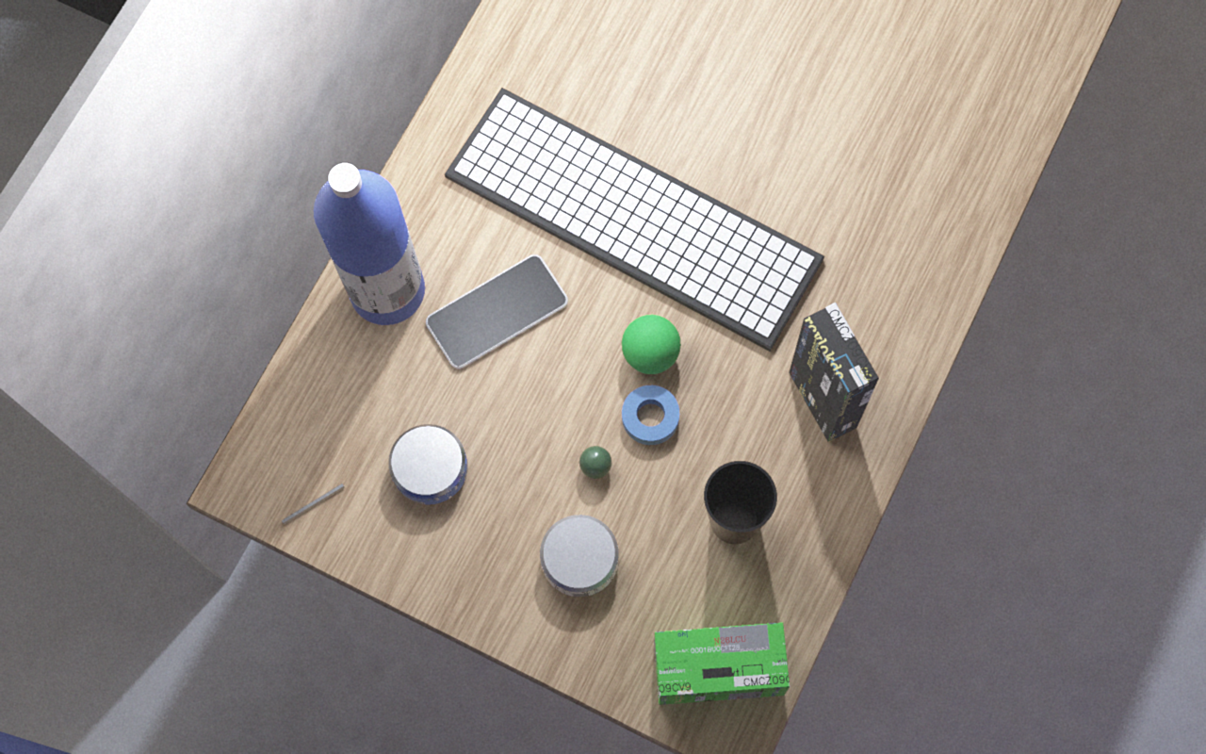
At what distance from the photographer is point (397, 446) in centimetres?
190.1

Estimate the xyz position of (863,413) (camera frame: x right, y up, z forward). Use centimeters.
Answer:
(28.3, -3.9, 187.8)

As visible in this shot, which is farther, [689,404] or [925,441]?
[925,441]

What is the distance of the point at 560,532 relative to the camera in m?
1.869

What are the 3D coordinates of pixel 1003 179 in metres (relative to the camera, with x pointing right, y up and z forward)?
(0.469, 0.231, 2.023)

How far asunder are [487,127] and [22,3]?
1235 millimetres

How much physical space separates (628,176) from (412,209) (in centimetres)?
25.6

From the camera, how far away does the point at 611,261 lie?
1986mm

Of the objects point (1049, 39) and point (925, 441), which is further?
point (925, 441)

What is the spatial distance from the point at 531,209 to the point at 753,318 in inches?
11.27

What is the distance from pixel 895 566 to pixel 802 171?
779 mm

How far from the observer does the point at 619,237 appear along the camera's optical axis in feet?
6.532

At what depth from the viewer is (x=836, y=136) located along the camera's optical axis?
2044 millimetres

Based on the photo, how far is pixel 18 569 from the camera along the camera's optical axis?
8.509 ft

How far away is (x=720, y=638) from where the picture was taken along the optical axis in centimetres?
179.5

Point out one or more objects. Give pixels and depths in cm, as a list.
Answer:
- can (579, 555): 186.0 cm

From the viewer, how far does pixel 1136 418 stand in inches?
103.72

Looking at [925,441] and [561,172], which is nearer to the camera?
[561,172]
